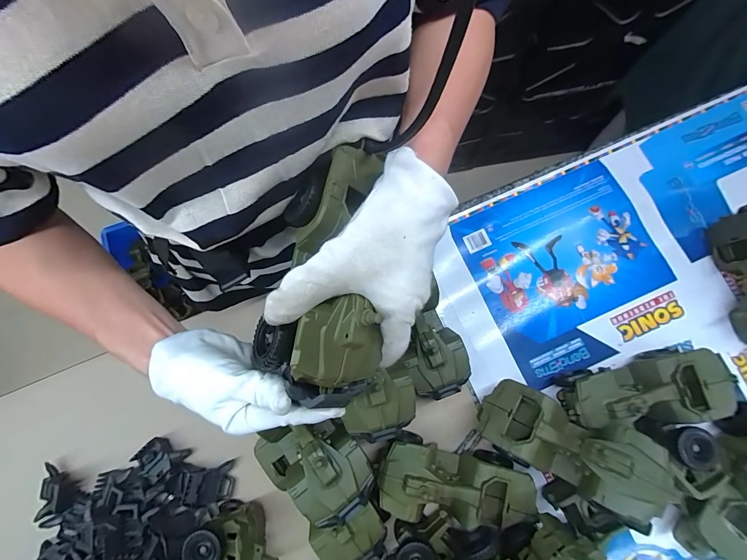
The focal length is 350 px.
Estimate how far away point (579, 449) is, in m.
0.348
